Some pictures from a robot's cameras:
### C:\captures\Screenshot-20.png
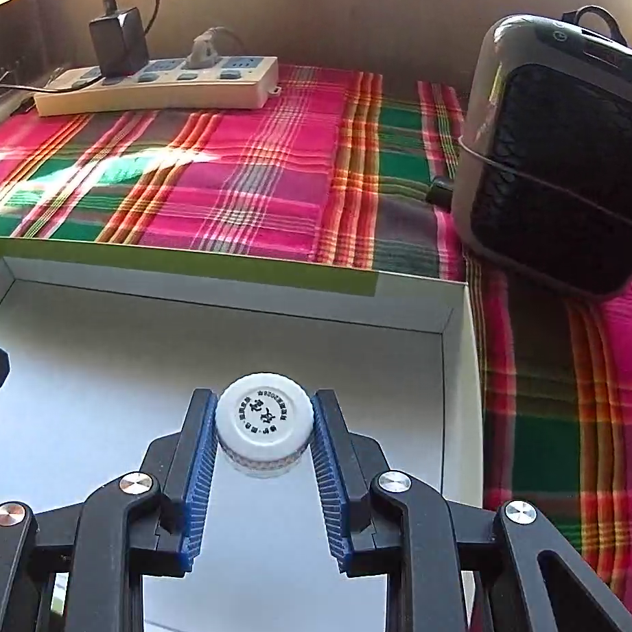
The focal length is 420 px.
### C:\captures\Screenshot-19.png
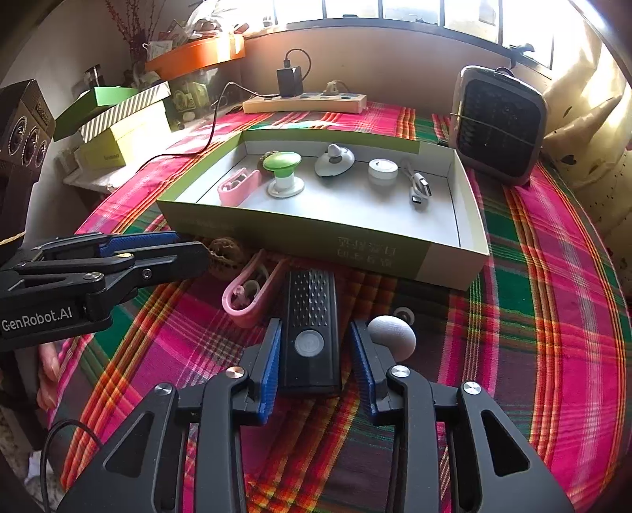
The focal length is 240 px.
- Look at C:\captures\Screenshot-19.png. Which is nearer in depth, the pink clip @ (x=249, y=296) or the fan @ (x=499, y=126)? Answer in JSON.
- {"estimate": "pink clip"}
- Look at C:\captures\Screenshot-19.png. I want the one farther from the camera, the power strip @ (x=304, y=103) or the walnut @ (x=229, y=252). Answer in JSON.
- {"estimate": "power strip"}
